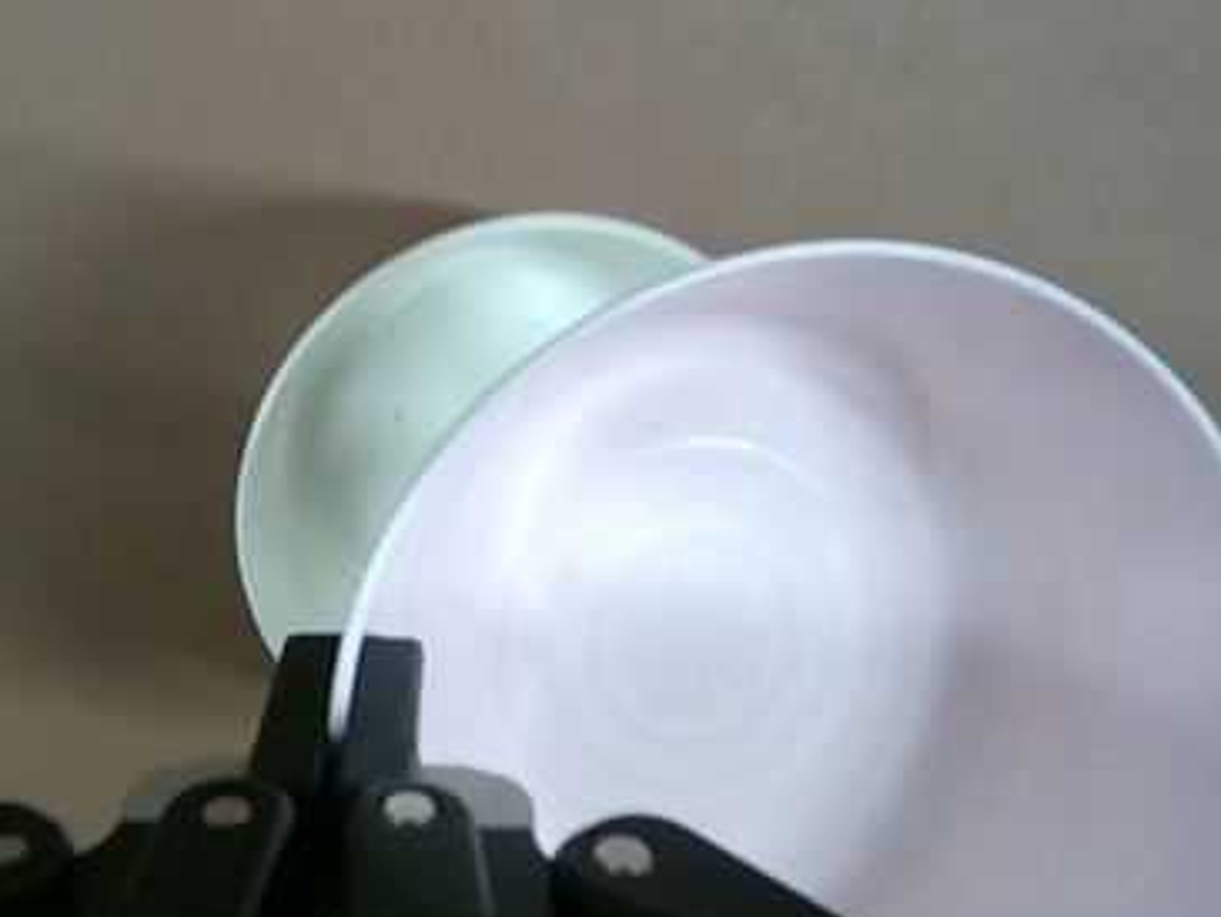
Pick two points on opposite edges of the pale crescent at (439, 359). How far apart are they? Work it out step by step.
Actual span ≈ 10.3 cm
Opposite edges: (239, 565), (583, 214)
Apparent span = sqrt((583 - 239)^2 + (565 - 214)^2) = 491 px
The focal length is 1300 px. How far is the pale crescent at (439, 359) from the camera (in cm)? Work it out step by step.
Distance from the camera = focal length * actual span / apparent span = 1300 * 10.3 / 491 = 27.3 cm
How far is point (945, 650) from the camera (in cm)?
18.7
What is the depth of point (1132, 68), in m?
0.309
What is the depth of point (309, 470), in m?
0.274
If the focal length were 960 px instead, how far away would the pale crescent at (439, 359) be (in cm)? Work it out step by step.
Distance from the camera = focal length * actual span / apparent span = 960 * 10.3 / 491 = 20.1 cm
